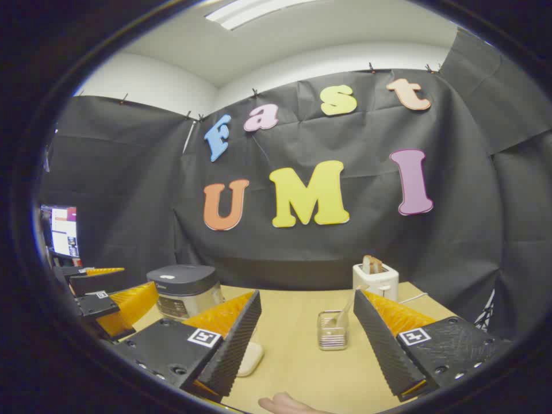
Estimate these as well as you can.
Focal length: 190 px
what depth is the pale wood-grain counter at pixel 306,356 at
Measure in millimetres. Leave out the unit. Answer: 297
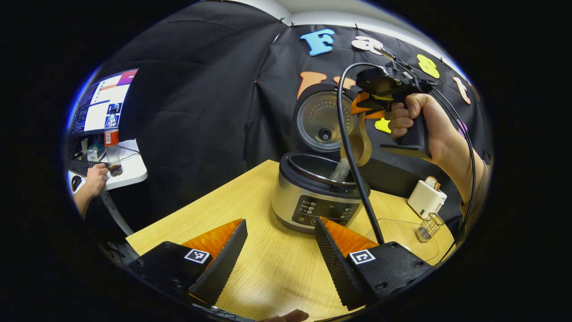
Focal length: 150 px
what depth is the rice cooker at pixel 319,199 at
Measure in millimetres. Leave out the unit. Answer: 213
